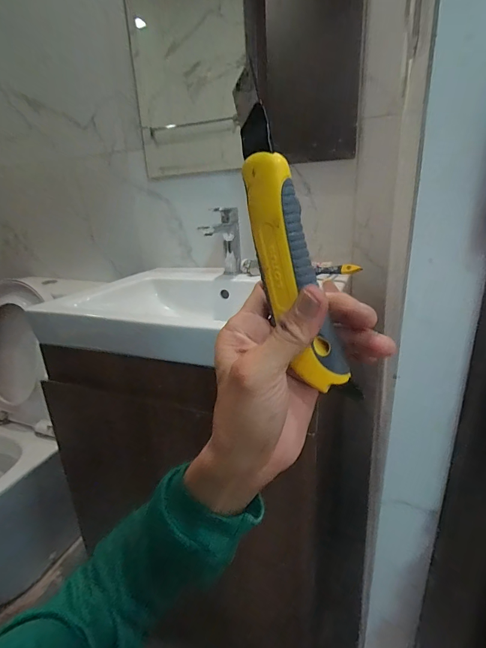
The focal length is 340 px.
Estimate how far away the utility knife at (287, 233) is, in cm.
20.4
